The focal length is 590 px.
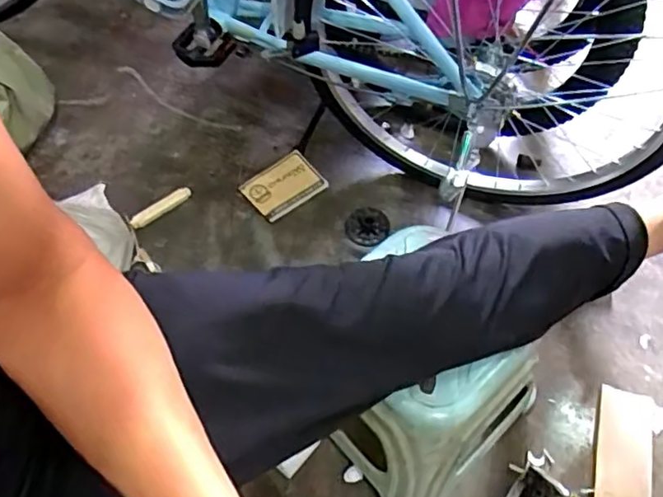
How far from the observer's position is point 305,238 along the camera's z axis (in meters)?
0.992

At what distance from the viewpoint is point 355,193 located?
3.434ft

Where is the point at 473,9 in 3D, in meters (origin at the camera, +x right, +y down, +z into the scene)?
(0.188, -0.318, 0.760)

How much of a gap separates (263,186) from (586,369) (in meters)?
0.603

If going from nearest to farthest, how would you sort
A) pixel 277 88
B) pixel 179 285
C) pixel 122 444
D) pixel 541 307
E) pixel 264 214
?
pixel 122 444 < pixel 179 285 < pixel 541 307 < pixel 264 214 < pixel 277 88

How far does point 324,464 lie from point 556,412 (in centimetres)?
33.4

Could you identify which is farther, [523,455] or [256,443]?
[523,455]

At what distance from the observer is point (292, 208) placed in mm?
1021

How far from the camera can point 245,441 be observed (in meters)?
0.505

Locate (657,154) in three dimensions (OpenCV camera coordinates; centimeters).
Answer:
(46.3, -13.3, 80.2)

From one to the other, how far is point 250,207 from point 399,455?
20.19 inches

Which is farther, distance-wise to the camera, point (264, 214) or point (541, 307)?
point (264, 214)

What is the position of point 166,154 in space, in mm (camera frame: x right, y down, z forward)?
(-300, -172, 1087)

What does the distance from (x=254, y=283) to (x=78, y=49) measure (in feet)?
3.104

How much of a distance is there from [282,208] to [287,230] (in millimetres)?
41

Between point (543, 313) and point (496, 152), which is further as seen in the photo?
point (496, 152)

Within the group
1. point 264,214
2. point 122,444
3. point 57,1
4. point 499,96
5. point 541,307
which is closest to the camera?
point 122,444

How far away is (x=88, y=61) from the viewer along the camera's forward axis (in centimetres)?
122.3

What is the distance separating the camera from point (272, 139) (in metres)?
1.116

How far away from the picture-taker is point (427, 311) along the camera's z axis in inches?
21.54

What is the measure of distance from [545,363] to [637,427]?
0.480 ft

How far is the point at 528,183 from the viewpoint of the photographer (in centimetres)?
97.4

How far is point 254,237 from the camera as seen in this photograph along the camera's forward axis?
0.982m
